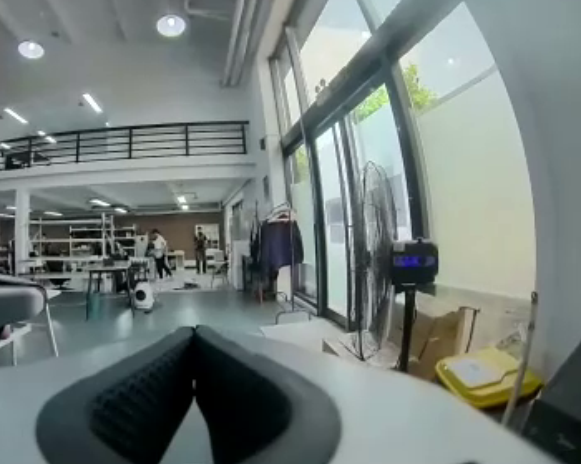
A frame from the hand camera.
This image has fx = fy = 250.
**Question:** Compute the depth of the spot at pixel (306, 135) in camera coordinates. Answer in feet. Number only.
**Answer:** 11.0

**Question:** Which one is more distant from the lens: the spot at pixel (156, 201) or the spot at pixel (133, 24)?
**Answer:** spot at pixel (156, 201)

**Question:** Estimate the distance between the camera and the spot at pixel (321, 244). Answer in feet. Number only.
**Answer:** 11.0

**Question:** Tell me how far into the scene the spot at pixel (301, 337) sits, measured from the camera. Answer in feet. Number only.
**Answer:** 8.9

